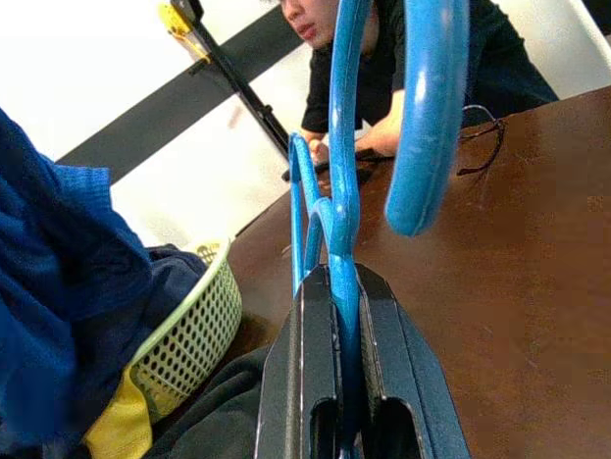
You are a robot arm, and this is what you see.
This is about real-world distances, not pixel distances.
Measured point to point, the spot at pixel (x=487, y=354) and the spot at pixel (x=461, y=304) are 5 centimetres apart.
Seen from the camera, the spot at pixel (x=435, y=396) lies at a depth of 7 centimetres.
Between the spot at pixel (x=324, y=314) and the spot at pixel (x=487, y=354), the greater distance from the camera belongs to the spot at pixel (x=487, y=354).
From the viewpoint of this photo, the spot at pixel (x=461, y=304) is 26 centimetres away.
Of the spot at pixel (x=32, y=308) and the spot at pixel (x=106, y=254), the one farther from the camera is the spot at pixel (x=106, y=254).
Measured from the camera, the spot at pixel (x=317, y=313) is 8 centimetres away.
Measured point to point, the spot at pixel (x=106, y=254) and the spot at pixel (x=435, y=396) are 35 centimetres apart.
